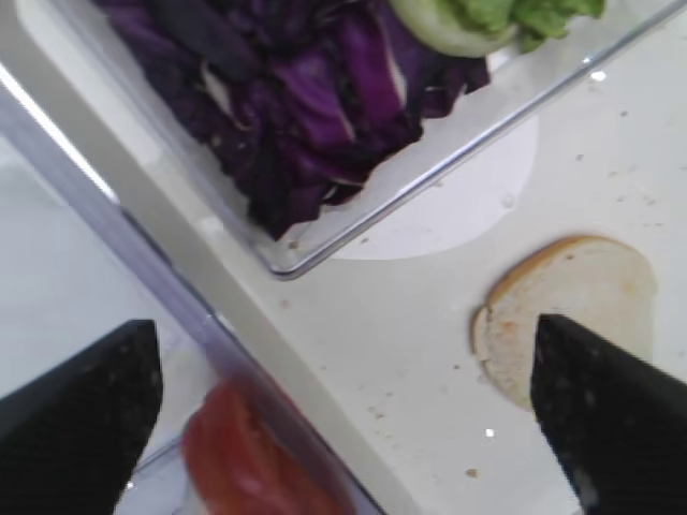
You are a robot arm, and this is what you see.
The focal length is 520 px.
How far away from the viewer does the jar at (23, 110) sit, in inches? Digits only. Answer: No jar in view
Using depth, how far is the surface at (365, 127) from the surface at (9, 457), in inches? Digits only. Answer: 5.8
